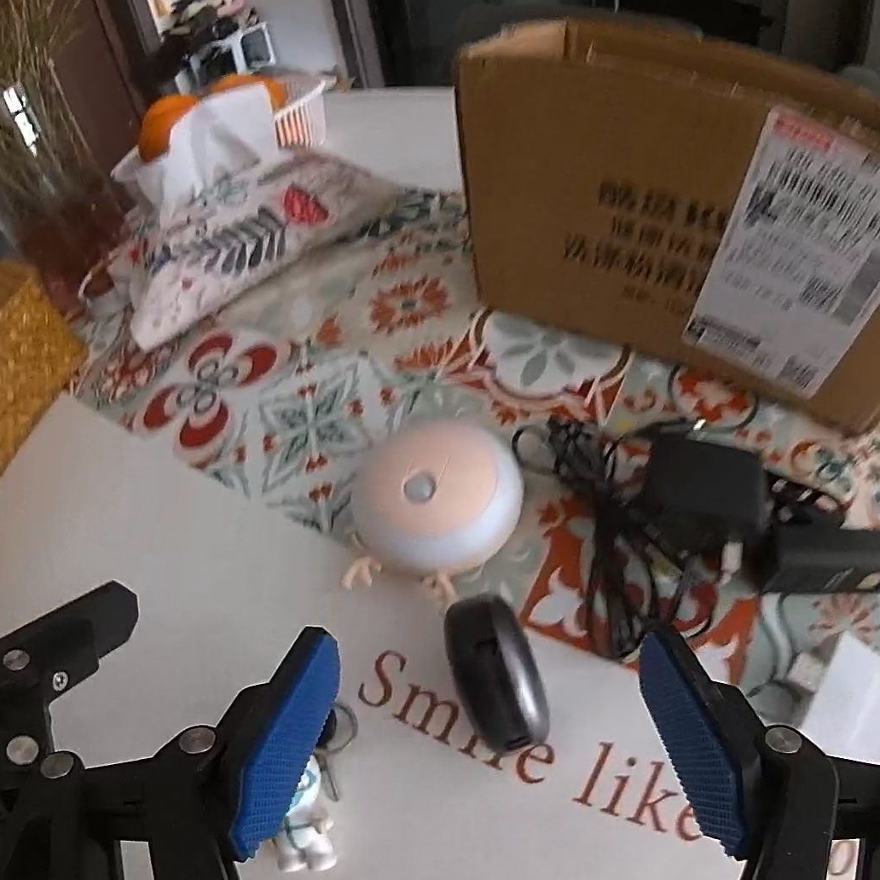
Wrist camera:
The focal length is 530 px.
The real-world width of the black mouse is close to 1.0 inches.
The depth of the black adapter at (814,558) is 7.0 inches.
